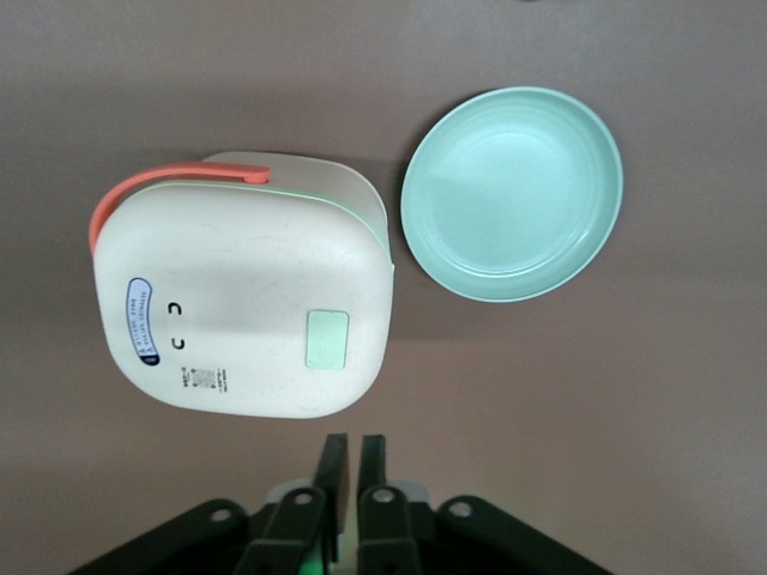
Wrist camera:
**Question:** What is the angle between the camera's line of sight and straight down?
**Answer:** 26 degrees.

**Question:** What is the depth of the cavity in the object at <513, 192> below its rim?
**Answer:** 1.7 centimeters.

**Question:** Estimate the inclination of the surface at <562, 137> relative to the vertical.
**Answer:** 75 degrees.

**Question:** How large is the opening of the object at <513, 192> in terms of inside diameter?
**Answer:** 19.0 centimeters.

